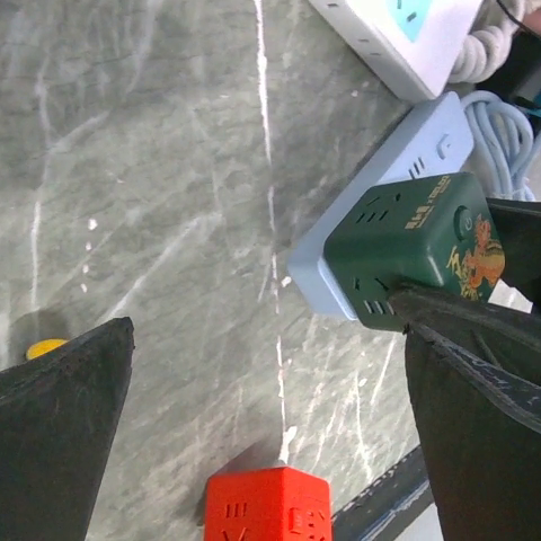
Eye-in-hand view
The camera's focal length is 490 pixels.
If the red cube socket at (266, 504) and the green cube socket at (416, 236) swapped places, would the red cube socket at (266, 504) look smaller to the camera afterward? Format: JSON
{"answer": "no"}

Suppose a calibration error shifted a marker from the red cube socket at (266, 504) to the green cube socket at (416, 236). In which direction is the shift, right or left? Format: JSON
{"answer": "right"}

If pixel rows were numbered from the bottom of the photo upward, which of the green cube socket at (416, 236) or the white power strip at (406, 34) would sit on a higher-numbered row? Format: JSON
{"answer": "the white power strip"}

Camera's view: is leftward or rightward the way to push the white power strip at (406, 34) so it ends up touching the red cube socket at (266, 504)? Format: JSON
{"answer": "leftward"}

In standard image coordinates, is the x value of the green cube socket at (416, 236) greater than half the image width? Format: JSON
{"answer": "yes"}

